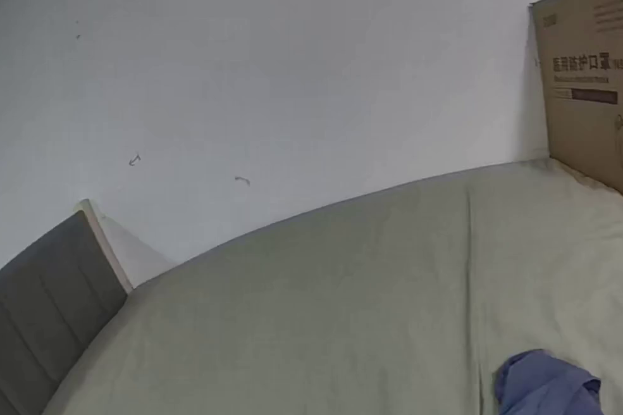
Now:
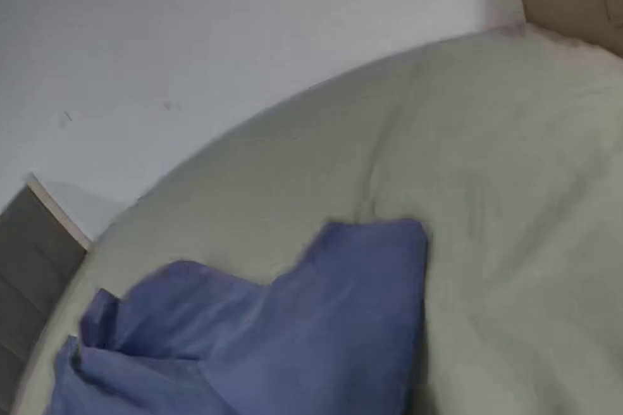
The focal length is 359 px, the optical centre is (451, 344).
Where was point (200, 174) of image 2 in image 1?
[279, 253]
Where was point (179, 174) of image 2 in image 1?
[245, 246]
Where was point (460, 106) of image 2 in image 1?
[524, 240]
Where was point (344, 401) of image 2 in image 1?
[522, 413]
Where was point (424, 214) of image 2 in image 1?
[526, 318]
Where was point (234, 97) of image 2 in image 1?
[301, 188]
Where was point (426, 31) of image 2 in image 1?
[471, 158]
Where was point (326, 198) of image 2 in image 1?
[443, 298]
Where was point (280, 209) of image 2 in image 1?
[401, 300]
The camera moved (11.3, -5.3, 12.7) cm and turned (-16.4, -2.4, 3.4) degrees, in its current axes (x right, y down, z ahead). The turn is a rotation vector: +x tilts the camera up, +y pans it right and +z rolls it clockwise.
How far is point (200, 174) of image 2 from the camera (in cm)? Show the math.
Same point in image 1: (279, 253)
Lens distortion: too large to triangulate
Depth ≈ 54.2 cm
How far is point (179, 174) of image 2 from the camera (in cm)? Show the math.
Same point in image 1: (245, 246)
Lens distortion: too large to triangulate
Depth ≈ 65.2 cm
